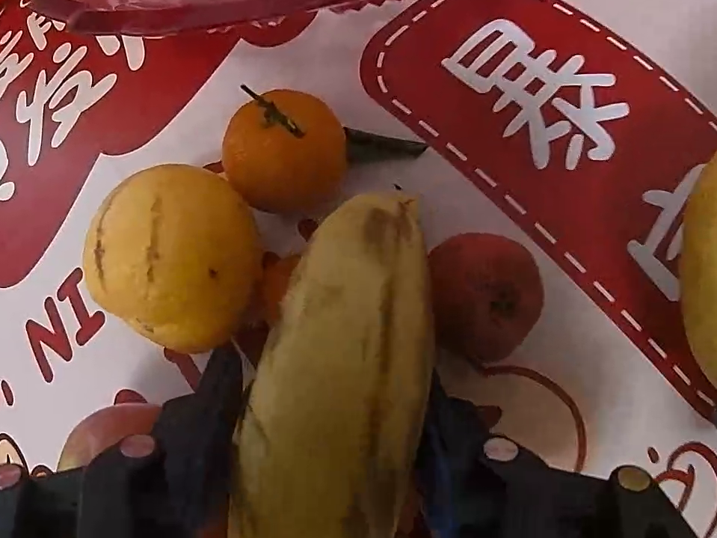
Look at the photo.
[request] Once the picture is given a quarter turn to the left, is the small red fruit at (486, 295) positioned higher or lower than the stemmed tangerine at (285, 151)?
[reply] higher
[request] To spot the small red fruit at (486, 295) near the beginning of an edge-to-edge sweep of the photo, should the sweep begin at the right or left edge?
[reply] right
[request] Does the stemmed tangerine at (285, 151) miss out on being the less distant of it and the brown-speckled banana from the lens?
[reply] yes
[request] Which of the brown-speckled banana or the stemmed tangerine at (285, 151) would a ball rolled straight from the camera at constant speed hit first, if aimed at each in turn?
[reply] the brown-speckled banana
